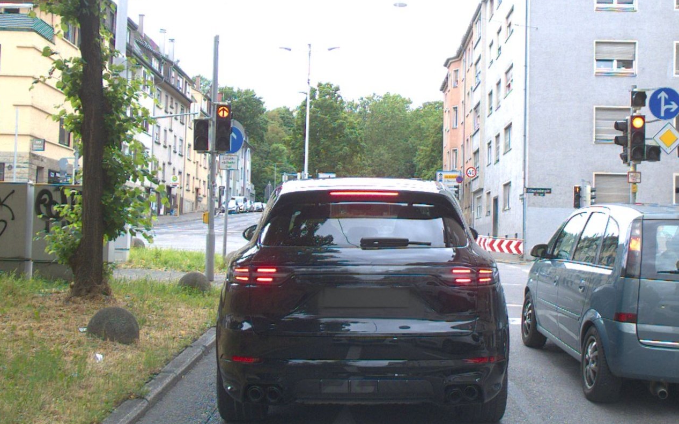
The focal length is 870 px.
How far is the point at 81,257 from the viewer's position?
1025 cm

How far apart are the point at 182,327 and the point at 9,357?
2738 mm

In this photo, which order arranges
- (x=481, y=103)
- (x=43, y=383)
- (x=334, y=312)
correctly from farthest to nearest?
1. (x=481, y=103)
2. (x=43, y=383)
3. (x=334, y=312)

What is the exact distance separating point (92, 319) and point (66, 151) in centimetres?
4733

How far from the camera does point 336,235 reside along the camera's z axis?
5168mm

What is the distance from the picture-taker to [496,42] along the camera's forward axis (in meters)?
44.6

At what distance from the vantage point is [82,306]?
384 inches

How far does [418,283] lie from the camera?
5.14 m

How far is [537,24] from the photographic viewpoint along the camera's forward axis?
36.6 meters

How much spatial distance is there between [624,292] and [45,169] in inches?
1870

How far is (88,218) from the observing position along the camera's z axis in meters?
10.2

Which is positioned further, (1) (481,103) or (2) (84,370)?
(1) (481,103)

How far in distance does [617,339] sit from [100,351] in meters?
4.12

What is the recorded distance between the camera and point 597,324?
23.5ft

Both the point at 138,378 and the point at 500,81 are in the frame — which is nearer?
the point at 138,378

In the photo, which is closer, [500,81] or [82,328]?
[82,328]

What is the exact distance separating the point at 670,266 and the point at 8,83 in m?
45.9

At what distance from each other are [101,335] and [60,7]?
398 centimetres

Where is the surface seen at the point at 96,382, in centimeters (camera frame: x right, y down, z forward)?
(-170, 115, 618)

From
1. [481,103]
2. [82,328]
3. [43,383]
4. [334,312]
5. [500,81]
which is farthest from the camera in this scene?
[481,103]

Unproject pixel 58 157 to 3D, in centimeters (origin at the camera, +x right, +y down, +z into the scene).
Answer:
(-1673, -310, 5231)

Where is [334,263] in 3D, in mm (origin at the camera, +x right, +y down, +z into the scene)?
(-29, 283, 5034)

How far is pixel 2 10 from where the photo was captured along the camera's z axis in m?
50.6
